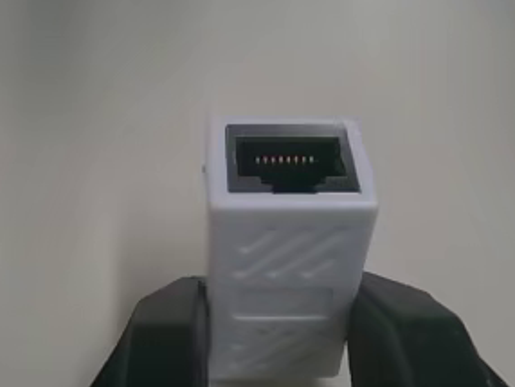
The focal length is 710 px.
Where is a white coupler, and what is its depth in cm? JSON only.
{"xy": [281, 240], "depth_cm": 8.5}
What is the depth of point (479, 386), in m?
0.068
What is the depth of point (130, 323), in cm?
8.0
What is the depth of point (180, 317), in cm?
8.0
